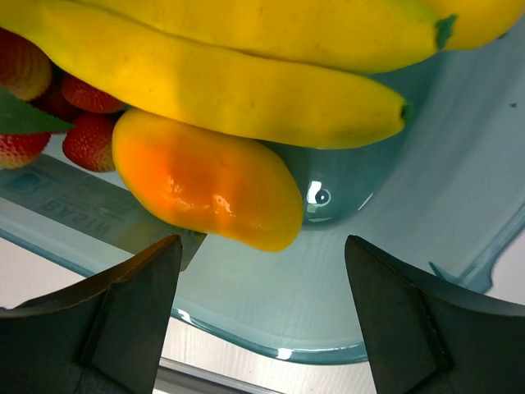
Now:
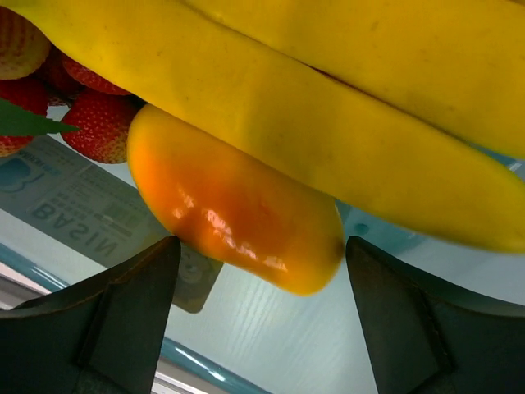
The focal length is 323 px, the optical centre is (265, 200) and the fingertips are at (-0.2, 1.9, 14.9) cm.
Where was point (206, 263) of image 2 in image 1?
[189, 238]
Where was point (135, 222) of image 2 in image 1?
[127, 211]
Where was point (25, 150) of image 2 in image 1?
[36, 167]
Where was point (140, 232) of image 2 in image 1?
[131, 218]
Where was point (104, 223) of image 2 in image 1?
[100, 213]
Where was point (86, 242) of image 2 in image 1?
[86, 225]
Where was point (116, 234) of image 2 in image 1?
[111, 219]
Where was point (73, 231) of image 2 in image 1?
[75, 218]
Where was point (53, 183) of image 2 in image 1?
[59, 188]
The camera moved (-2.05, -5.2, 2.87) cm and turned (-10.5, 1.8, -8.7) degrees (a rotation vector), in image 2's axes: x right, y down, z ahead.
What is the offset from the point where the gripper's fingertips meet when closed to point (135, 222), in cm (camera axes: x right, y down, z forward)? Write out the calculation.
In image 1: (127, 211)
Lens distortion: small
Corrected for the turn = (127, 211) rotated by (10.5, -1.8, 8.7) degrees = (117, 129)
Parallax in y = 129 - 222 = -93 px
Pixels from centre = 129 - 200 = -71 px
Depth = (focal length · move down - pixels from centre · move ahead) / parallax = (323 · (-5.2) - (-71) · 2.87) / (-93) = (-1679.6 - (-203.77)) / (-93) = -1475.83 / (-93) = 15.9 cm
Right of the camera = (x - centre x) · depth / focal length = (135 - 265) · 15.9 / 323 = -6.4 cm
Down from the camera = (y - centre y) · depth / focal length = (222 - 200) · 15.9 / 323 = 1.1 cm
Offset = (right, down, depth) - fingertips = (-6.4, 1.1, 15.9) - (-0.2, 1.9, 14.9) = (-6.2, -0.8, 1.0) cm
Between the fingers? no
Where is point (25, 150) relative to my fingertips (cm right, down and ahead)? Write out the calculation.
In image 1: (36, 167)
Lens distortion: small
Corrected for the turn = (36, 167) rotated by (10.5, -1.8, 8.7) degrees = (22, 66)
Parallax in y = 66 - 150 = -84 px
Pixels from centre = 66 - 200 = -134 px
Depth = (focal length · move down - pixels from centre · move ahead) / parallax = (323 · (-5.2) - (-134) · 2.87) / (-84) = (-1679.6 - (-384.58)) / (-84) = -1295.02 / (-84) = 15.4 cm
Right of the camera ≈ -11.6 cm
Down from the camera ≈ -2.4 cm
Offset = (right, down, depth) - fingertips = (-11.6, -2.4, 15.4) - (-0.2, 1.9, 14.9) = (-11.4, -4.3, 0.5) cm
Between the fingers? no
